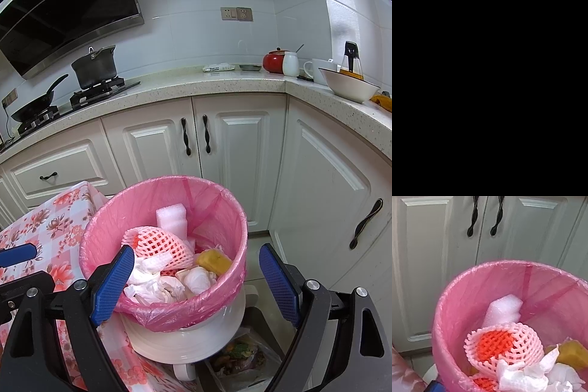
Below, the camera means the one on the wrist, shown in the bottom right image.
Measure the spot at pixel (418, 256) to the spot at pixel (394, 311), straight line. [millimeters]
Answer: 207 millimeters.
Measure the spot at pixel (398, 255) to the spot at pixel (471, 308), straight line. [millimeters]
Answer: 334 millimeters.
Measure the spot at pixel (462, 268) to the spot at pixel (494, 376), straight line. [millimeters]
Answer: 446 millimeters.
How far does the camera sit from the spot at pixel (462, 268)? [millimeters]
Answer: 670 millimeters.
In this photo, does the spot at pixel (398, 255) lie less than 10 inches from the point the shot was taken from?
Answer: No.
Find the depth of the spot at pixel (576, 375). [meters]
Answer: 0.29 meters.
